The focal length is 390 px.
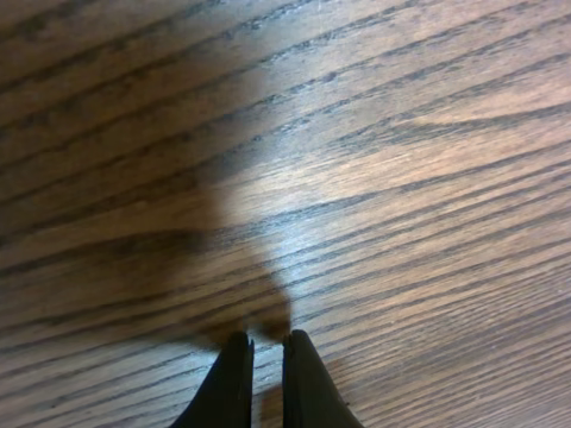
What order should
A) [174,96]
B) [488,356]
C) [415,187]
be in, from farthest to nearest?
[488,356]
[415,187]
[174,96]

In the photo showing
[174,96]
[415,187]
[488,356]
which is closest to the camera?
[174,96]

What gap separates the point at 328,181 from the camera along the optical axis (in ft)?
0.289

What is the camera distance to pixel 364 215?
9.4 cm

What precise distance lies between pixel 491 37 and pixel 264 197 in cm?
6.0

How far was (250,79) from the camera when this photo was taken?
75 millimetres

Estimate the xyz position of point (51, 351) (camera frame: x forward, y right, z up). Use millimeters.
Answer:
(85, -53, -31)

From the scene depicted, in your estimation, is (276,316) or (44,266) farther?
(276,316)

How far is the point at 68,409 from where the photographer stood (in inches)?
3.61

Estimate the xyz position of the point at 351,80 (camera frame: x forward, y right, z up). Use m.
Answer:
(0.080, 0.013, 0.028)

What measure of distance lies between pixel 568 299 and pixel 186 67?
0.446ft

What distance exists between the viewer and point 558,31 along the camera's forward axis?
0.090 metres

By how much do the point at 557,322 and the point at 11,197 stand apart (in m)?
0.161

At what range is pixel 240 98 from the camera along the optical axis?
0.248 feet

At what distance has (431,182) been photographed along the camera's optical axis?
96 mm

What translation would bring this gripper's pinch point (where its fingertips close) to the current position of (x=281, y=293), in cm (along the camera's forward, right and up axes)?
(0.1, 0.5, 1.4)

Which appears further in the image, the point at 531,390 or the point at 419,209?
the point at 531,390

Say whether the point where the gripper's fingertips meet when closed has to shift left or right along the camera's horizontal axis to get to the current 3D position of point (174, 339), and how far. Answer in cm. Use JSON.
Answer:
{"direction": "left", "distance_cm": 2.1}

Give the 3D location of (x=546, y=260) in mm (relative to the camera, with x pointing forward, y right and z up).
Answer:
(119, 78, -14)

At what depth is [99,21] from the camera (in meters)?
0.064

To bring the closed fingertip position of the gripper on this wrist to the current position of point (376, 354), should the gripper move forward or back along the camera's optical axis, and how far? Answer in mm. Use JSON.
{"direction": "forward", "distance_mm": 19}

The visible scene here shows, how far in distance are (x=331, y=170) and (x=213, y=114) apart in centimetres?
2.9

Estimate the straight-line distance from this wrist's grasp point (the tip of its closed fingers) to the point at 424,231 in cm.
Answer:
5.2

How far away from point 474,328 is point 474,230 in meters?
0.036

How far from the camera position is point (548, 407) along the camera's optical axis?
15.2 centimetres

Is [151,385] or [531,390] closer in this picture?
[151,385]

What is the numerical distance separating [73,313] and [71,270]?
0.036ft
